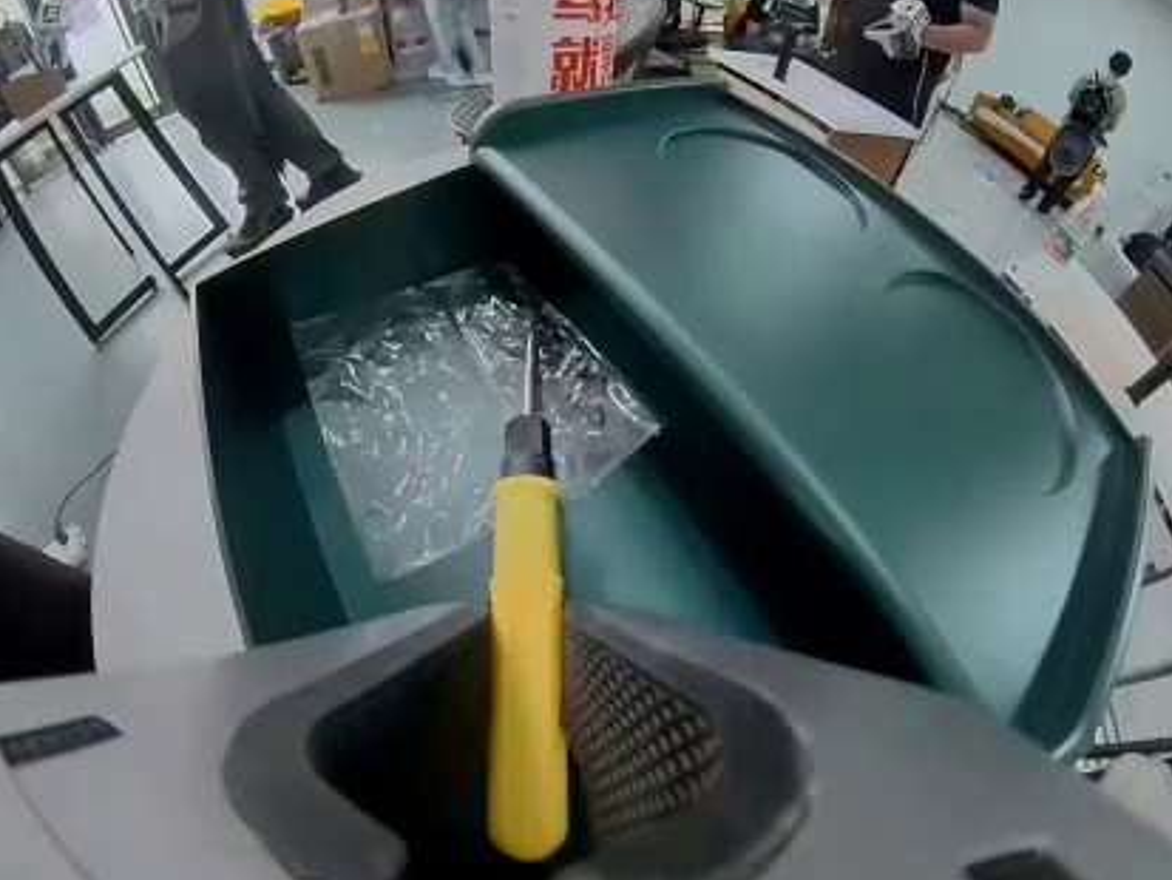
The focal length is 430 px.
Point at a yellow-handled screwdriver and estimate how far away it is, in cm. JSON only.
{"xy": [526, 637], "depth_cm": 9.1}
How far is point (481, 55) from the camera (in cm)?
229.2
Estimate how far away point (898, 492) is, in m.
0.078
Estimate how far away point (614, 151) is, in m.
0.145
